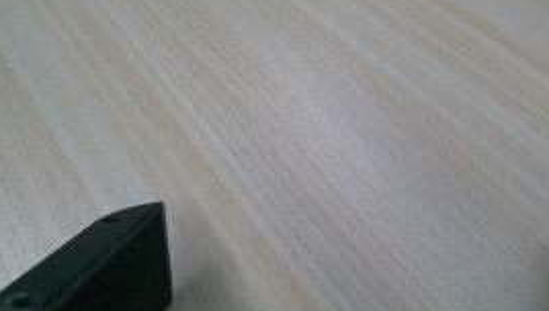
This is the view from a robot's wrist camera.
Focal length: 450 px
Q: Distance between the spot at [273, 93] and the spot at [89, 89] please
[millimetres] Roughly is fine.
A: approximately 53 mm
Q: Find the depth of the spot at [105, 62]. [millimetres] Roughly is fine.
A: approximately 141 mm
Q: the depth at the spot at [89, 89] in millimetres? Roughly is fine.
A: approximately 136 mm
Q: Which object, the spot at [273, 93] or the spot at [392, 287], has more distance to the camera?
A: the spot at [273, 93]
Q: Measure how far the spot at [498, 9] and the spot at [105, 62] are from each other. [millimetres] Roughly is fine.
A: approximately 122 mm
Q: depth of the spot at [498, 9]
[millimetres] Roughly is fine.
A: approximately 136 mm
